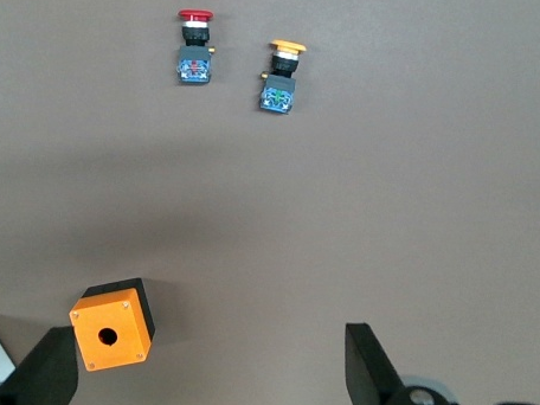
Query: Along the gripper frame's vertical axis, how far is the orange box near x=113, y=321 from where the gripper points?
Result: Move the gripper 15.6 cm down.
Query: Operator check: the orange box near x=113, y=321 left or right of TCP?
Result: From what I can see, left.
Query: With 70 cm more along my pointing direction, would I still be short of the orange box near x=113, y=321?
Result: no
